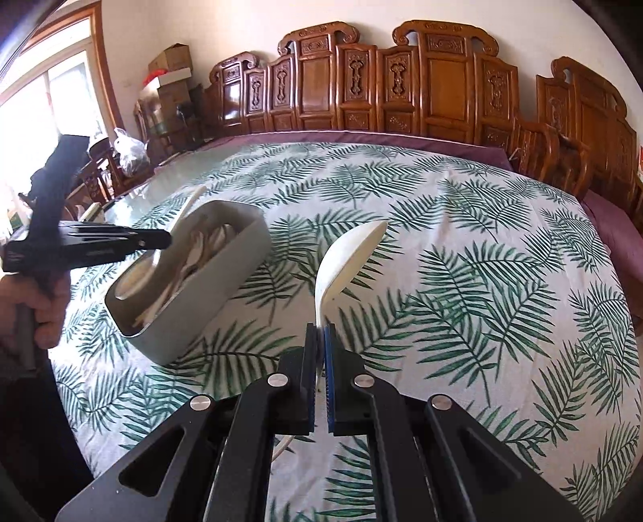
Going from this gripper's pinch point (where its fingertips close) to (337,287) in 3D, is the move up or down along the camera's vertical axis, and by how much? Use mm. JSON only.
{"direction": "up", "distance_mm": 28}

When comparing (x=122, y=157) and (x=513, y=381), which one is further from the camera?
(x=122, y=157)

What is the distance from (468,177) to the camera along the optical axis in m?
0.40

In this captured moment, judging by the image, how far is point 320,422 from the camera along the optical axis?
6.21 inches

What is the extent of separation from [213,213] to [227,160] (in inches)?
17.04

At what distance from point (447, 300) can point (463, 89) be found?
114.4 centimetres

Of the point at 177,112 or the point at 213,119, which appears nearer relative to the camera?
the point at 177,112

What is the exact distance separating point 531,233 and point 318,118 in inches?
50.54

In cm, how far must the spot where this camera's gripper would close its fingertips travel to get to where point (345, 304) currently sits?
10.6

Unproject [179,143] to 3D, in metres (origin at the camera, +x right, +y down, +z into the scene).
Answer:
(-1.085, -0.991, 1.503)

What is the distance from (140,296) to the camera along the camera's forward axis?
10.19 inches

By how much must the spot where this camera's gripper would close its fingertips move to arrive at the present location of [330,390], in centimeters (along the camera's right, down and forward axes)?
(0.3, 0.5, -5.1)

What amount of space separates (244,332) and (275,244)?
0.429 feet

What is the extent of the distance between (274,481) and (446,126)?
4.224 ft

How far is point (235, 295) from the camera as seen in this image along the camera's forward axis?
0.856 feet

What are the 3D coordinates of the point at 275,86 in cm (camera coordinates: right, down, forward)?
(-28.2, -116.1, 121.5)

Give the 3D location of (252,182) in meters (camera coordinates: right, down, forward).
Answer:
(-0.143, -0.187, 0.485)

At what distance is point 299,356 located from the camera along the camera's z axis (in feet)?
0.32

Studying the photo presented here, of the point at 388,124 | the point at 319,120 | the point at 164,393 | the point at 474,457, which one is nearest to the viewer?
the point at 474,457

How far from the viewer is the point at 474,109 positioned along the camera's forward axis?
0.78m

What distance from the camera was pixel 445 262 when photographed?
0.25 m

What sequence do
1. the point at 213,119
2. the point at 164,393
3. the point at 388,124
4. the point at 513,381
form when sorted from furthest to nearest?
the point at 213,119
the point at 388,124
the point at 164,393
the point at 513,381

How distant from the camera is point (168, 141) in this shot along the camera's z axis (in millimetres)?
1438

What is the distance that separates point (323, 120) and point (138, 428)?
4.779 ft

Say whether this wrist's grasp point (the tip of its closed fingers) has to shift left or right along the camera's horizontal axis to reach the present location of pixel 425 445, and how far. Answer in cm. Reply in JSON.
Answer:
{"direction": "right", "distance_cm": 3.2}

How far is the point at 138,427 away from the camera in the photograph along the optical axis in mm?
152

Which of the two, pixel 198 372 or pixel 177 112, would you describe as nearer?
pixel 198 372
